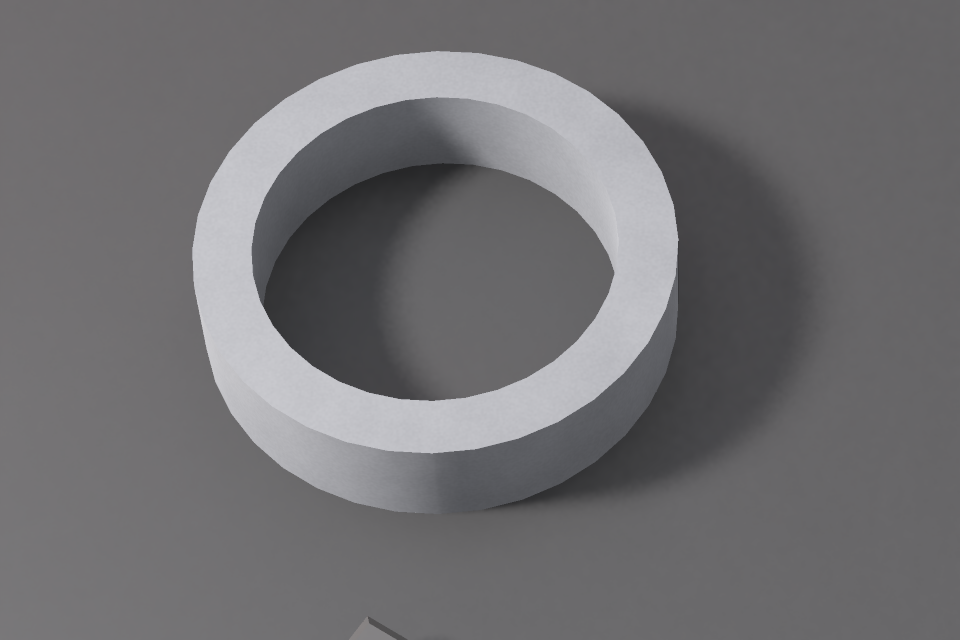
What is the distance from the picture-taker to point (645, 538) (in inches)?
29.02

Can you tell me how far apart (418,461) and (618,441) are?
0.048m

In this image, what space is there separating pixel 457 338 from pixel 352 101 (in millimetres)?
55

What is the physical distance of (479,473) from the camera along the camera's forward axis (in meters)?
0.730

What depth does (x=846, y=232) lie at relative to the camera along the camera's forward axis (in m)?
0.776

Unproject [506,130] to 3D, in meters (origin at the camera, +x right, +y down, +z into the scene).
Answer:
(0.006, -0.040, 0.776)

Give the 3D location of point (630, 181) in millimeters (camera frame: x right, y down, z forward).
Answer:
(31, -29, 756)

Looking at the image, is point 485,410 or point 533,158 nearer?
point 485,410

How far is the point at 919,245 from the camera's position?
0.773m

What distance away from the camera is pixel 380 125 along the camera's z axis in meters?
0.776

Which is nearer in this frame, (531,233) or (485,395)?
(485,395)

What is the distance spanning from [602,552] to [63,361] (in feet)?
0.404

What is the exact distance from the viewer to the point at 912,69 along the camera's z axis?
799mm

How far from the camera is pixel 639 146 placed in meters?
0.761

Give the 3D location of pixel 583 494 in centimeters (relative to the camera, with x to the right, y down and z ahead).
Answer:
(2.1, 3.6, 74.3)

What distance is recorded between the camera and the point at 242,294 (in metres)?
0.745

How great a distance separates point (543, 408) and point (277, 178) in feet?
0.265

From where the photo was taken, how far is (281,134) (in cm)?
76.7

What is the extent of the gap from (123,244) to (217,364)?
0.048 metres

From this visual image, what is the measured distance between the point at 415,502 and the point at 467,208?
0.251ft
